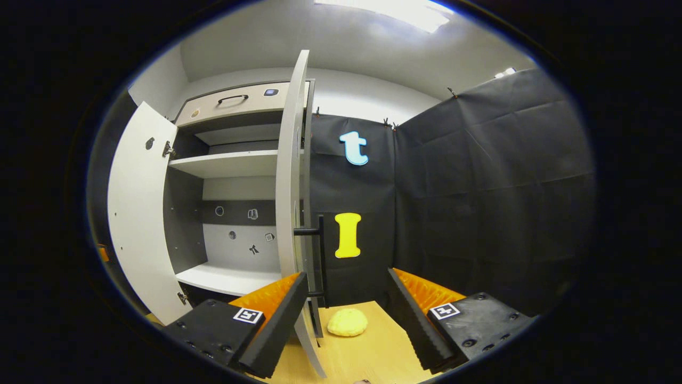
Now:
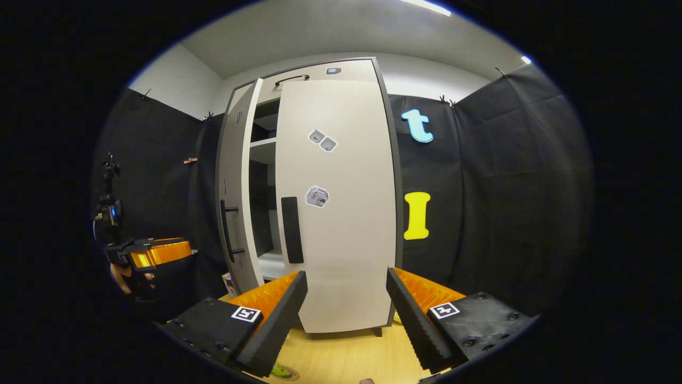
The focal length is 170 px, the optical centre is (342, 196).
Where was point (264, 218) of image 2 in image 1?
[197, 231]
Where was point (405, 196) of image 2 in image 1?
[335, 216]
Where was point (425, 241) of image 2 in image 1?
[357, 260]
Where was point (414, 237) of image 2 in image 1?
[345, 255]
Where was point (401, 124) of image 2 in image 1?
[338, 146]
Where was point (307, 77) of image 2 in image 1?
[246, 97]
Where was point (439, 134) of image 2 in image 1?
[375, 156]
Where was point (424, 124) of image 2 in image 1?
[361, 146]
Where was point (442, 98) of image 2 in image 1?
[385, 120]
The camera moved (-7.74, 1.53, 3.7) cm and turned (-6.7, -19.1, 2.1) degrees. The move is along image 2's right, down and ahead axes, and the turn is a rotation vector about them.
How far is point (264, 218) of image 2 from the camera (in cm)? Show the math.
Same point in image 1: (197, 231)
Lens distortion: too large to triangulate
Depth ≈ 67.2 cm
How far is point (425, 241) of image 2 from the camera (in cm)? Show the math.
Same point in image 1: (357, 260)
Lens distortion: too large to triangulate
Depth ≈ 101.3 cm
